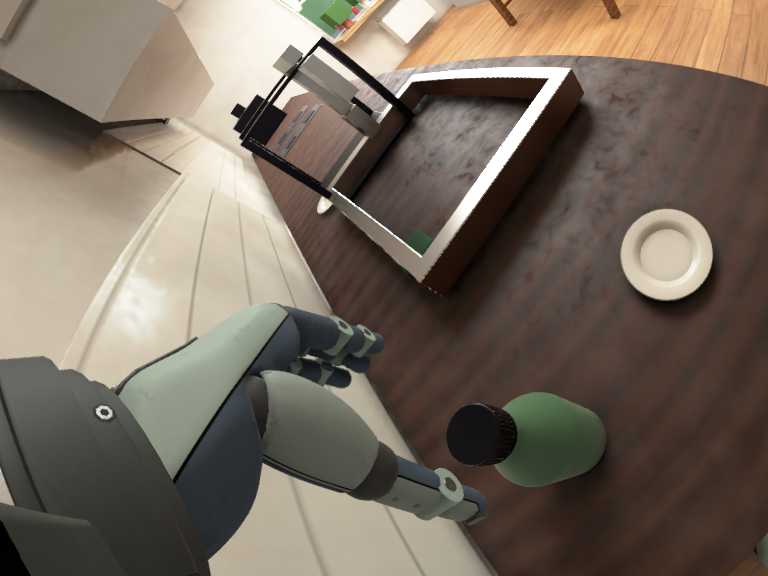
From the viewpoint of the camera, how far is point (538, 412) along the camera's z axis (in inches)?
7.54

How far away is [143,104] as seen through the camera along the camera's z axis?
0.870 m

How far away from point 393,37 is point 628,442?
186.14 inches

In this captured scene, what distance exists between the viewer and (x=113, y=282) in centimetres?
31.0

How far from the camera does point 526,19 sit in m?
2.172

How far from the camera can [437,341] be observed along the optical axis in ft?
1.568

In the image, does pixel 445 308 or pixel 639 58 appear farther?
pixel 639 58

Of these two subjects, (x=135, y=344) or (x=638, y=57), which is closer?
(x=135, y=344)

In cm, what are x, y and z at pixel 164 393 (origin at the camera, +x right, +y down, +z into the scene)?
(-4.3, 2.1, 5.5)

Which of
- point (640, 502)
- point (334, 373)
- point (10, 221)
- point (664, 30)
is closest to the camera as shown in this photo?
point (334, 373)

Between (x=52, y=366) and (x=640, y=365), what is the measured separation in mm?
390

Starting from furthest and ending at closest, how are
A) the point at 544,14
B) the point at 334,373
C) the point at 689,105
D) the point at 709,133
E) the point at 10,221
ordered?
the point at 544,14 > the point at 10,221 > the point at 689,105 > the point at 709,133 > the point at 334,373

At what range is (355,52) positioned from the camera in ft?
11.489

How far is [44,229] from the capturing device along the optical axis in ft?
1.275

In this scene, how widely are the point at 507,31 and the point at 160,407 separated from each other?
343.0 centimetres

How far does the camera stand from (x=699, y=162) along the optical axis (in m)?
0.264

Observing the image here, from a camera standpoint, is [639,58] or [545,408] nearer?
[545,408]

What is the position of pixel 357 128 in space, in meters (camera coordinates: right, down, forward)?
(-0.066, -0.397, 0.784)

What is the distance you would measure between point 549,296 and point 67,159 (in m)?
1.189

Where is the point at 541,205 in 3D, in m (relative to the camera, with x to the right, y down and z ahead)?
(0.219, -0.115, 0.431)

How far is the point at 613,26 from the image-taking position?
4.711 ft

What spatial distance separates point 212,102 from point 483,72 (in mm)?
3763

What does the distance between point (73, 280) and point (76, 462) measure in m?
0.568
